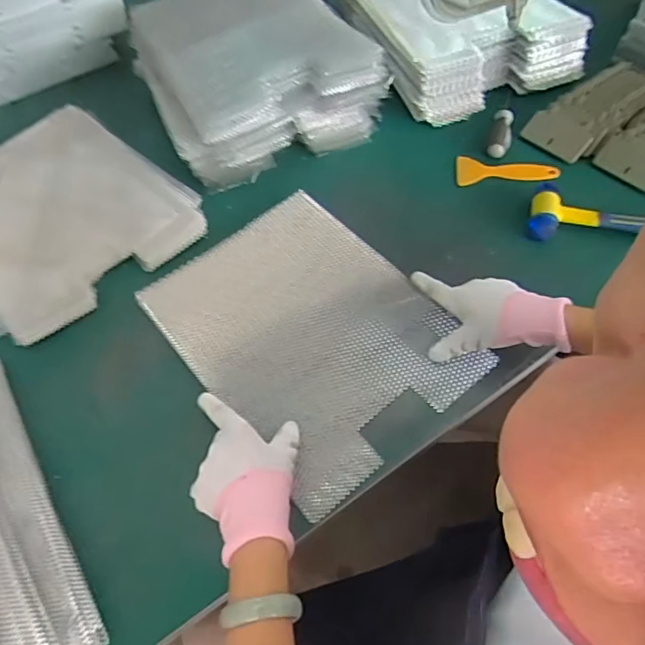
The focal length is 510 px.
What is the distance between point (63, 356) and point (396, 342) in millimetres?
366

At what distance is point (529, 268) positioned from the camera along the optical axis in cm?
61.3

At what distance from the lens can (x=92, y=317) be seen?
588mm

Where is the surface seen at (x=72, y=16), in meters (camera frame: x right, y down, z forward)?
(-0.409, -0.500, 0.825)

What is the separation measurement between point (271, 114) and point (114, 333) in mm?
333

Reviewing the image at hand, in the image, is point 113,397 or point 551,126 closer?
point 113,397

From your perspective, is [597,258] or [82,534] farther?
[597,258]

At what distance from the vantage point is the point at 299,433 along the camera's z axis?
47.9cm

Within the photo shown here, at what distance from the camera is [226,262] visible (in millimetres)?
617

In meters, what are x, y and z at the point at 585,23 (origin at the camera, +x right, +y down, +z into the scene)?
(0.360, -0.410, 0.698)

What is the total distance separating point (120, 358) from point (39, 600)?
244mm

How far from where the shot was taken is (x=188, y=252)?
24.81 inches

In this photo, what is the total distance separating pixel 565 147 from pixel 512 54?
17.4 centimetres

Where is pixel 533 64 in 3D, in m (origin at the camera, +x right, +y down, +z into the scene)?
(0.302, -0.370, 0.728)

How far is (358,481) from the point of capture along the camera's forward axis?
1.542ft

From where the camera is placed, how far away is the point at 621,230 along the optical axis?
58.9 centimetres

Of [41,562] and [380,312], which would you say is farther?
[380,312]

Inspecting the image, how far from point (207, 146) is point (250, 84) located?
3.75 inches

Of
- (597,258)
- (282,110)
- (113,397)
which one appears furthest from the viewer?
(282,110)

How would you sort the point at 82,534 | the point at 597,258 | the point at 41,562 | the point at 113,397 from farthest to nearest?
the point at 597,258 → the point at 113,397 → the point at 82,534 → the point at 41,562

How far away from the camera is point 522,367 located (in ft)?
1.685

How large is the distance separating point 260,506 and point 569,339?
0.300 m

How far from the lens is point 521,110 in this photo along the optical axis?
712mm
